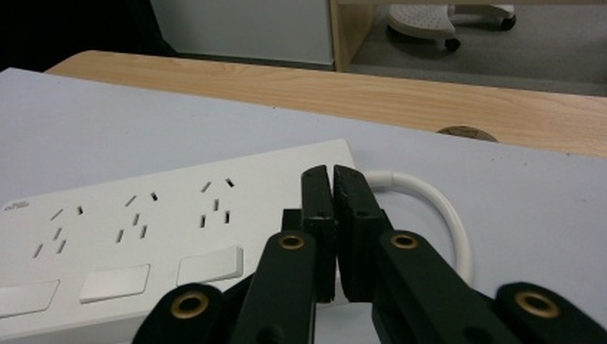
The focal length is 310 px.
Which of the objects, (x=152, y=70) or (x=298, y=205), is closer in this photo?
(x=298, y=205)

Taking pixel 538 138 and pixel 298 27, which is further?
pixel 298 27

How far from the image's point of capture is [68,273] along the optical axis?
0.148m

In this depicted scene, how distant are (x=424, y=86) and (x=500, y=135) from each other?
85mm

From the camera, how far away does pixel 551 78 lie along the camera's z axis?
124.1 cm

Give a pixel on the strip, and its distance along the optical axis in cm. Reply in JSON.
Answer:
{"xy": [143, 215], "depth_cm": 16.6}

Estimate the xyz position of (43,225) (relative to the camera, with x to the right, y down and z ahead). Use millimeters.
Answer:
(-144, 30, 171)

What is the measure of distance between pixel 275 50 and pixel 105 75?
114.6cm

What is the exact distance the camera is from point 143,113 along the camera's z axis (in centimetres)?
28.7

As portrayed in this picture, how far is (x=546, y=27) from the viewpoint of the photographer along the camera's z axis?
151.2cm

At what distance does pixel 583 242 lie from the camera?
0.146 metres

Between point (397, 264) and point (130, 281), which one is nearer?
point (397, 264)

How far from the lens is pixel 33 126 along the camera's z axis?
300 mm

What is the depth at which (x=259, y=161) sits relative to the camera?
0.597 ft

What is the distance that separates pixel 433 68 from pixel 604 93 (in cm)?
61.2

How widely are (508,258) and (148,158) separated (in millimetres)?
242

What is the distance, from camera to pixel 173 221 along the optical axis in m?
0.160

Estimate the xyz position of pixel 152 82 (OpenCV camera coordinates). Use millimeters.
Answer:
(-182, -108, 375)
